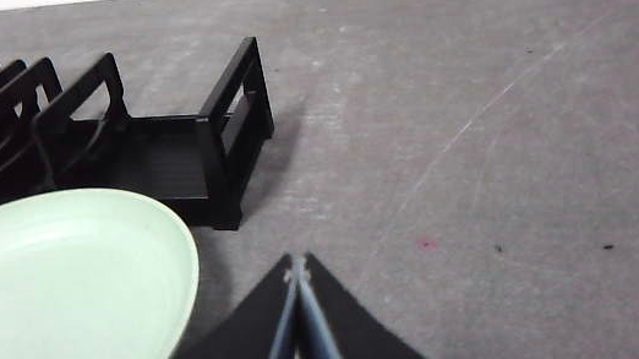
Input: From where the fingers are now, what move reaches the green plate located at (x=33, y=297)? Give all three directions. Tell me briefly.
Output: You'd move 0.150 metres left, 0.114 metres down and 0.151 metres forward.
